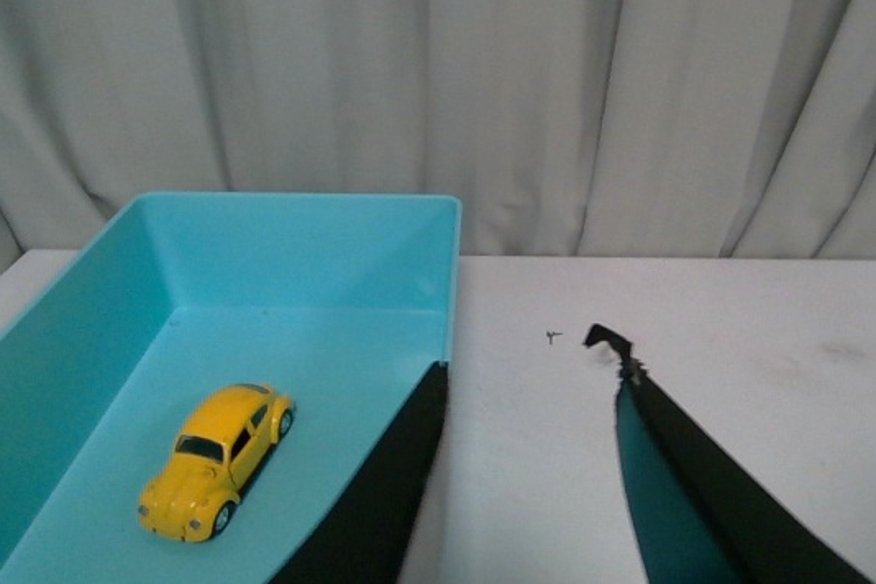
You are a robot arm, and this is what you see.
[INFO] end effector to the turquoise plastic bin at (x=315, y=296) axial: 34 cm
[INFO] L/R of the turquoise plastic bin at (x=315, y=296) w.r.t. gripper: left
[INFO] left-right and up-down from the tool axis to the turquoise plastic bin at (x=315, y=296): 12 cm left, 24 cm down
